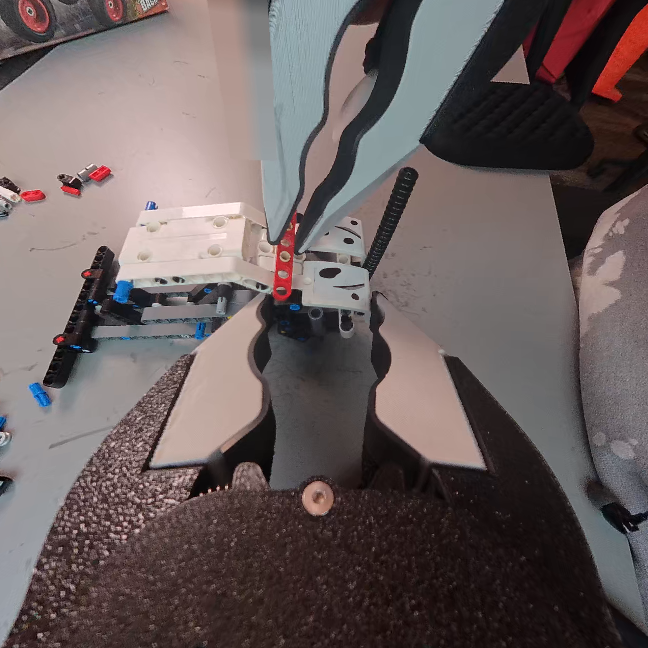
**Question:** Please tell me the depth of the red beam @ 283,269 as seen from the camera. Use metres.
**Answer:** It's roughly 0.121m from the lens.

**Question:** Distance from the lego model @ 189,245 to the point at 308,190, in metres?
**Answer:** It's about 0.167m.

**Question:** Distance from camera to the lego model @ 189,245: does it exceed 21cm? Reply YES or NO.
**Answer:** NO

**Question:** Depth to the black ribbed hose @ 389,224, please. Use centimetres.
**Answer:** Depth: 11.9cm.

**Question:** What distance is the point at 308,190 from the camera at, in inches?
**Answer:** It's 10.0in away.

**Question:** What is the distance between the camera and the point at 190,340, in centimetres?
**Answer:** Looks like 18.9cm.

